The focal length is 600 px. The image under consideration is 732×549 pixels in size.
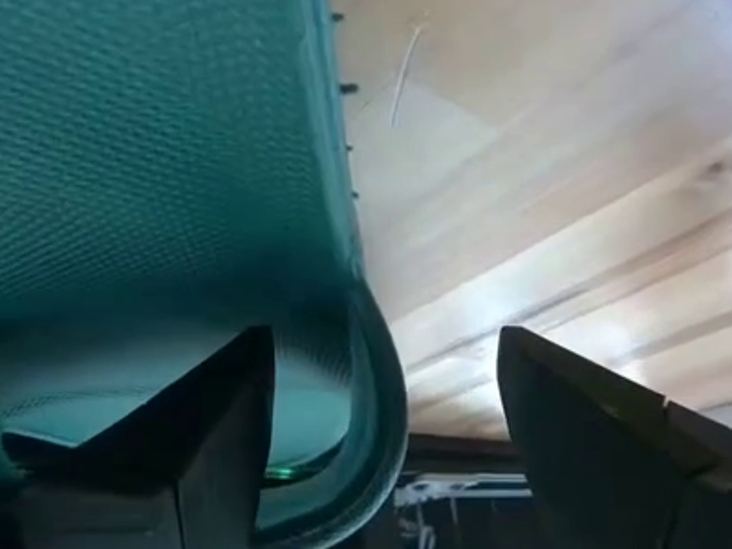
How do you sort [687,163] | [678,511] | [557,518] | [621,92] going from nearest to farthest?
[678,511] < [557,518] < [621,92] < [687,163]

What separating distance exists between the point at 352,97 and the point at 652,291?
0.447 feet

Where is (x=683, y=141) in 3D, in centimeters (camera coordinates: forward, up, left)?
(12.4, 2.7, -6.5)

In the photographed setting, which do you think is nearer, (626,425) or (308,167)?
(626,425)

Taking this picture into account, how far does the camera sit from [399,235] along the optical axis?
146 mm

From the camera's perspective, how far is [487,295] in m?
0.184

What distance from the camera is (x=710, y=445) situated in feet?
0.215

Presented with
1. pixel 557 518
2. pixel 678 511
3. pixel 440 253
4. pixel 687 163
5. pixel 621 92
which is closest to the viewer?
pixel 678 511

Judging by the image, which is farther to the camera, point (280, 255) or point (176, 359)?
point (176, 359)

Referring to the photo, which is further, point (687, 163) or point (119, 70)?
point (687, 163)

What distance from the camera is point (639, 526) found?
0.068 m

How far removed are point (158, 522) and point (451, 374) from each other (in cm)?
20.6

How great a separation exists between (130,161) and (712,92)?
105 millimetres

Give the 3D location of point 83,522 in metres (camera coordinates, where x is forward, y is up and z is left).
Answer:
(0.043, -0.018, 0.021)

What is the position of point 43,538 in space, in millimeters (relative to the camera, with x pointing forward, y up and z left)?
(38, -17, 21)

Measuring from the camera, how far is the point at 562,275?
17.6cm

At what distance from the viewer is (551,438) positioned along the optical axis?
0.087 m

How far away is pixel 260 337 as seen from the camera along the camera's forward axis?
102 mm

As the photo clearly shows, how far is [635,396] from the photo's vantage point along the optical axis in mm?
78

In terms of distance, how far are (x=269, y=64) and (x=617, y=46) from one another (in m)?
0.058

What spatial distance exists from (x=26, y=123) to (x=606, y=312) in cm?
18.3

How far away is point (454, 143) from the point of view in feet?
0.384

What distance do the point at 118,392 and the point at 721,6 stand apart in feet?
0.481
